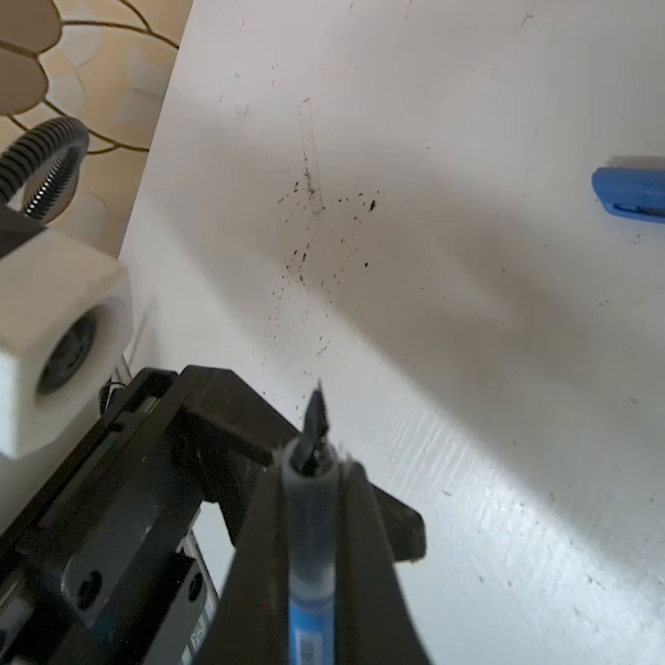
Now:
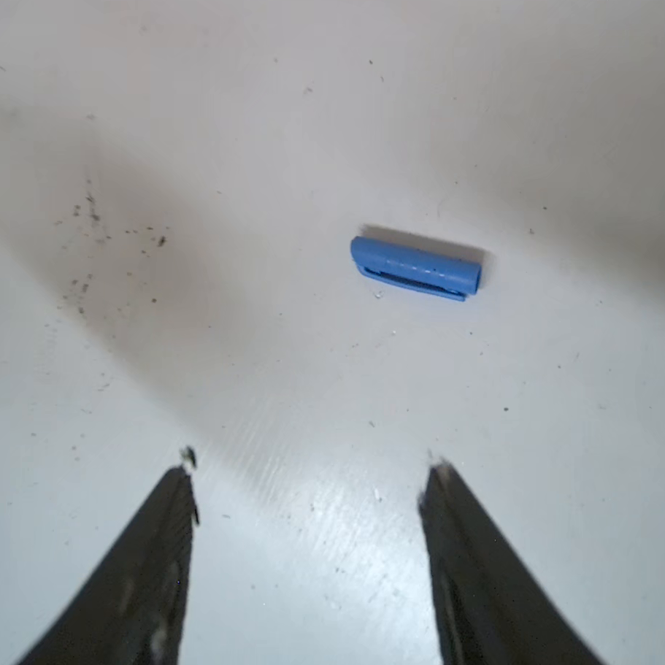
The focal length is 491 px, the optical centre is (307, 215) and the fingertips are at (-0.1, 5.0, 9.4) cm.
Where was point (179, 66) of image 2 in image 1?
[386, 31]
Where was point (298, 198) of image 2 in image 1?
[521, 139]
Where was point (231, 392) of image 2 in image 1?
[452, 356]
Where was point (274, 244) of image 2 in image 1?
[494, 192]
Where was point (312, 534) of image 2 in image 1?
[554, 531]
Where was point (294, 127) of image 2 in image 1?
[513, 62]
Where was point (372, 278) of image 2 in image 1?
[626, 217]
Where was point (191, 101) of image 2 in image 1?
[398, 62]
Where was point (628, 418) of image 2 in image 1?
out of view
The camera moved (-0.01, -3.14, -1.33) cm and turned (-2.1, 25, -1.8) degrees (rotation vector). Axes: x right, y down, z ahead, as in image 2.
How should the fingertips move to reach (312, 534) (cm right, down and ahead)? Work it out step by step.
Match in image 1: (554, 531)
Lens distortion: small
With the camera's turn undone = (554, 531) rotated by (2.1, -25, 1.8) degrees = (311, 479)
Shift in y = 479 − 534 = -55 px
Pixels from centre = 479 − 215 = 264 px
Depth = (focal length × move down − pixels from centre × move ahead) / shift = (491 × (-3.14) − 264 × (-1.33)) / (-55) = (-1541.74 − (-351.12)) / (-55) = -1190.62 / (-55) = 21.6 cm
Right of the camera ≈ 0.2 cm
Down from the camera ≈ 13.2 cm
Offset = (right, down, depth) − fingertips = (0.2, 13.2, 21.6) − (-0.1, 5.0, 9.4) = (0.3, 8.2, 12.2) cm
Between the fingers? no
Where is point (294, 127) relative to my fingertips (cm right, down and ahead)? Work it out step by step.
Match in image 1: (513, 62)
Lens distortion: small
With the camera's turn undone = (513, 62) rotated by (2.1, -25, 1.8) degrees = (293, 58)
Shift in y = 58 − 127 = -69 px
Pixels from centre = 58 − 215 = -157 px
Depth = (focal length × move down − pixels from centre × move ahead) / shift = (491 × (-3.14) − (-157) × (-1.33)) / (-69) = (-1541.74 − 208.81) / (-69) = -1750.55 / (-69) = 25.4 cm
Right of the camera ≈ -0.7 cm
Down from the camera ≈ -4.3 cm
Offset = (right, down, depth) − fingertips = (-0.7, -4.3, 25.4) − (-0.1, 5.0, 9.4) = (-0.6, -9.3, 16.0) cm
Between the fingers? no
